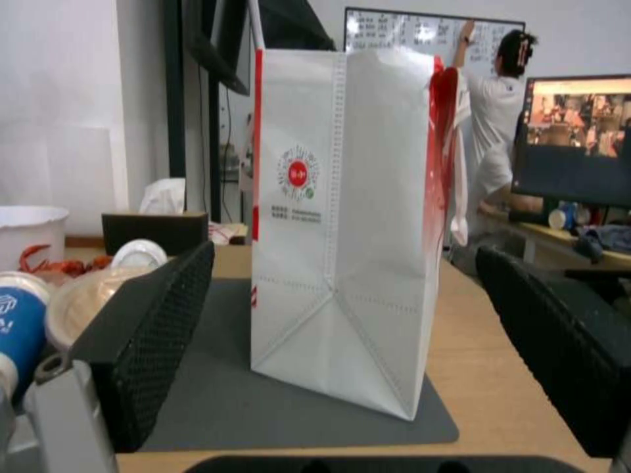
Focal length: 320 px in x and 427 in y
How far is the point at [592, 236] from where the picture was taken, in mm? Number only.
1054

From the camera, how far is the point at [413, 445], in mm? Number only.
293

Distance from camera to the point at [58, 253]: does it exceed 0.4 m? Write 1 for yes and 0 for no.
1

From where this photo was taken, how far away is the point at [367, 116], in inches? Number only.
11.6

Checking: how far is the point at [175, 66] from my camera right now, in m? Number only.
0.910

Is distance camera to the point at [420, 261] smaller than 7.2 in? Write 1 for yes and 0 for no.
0

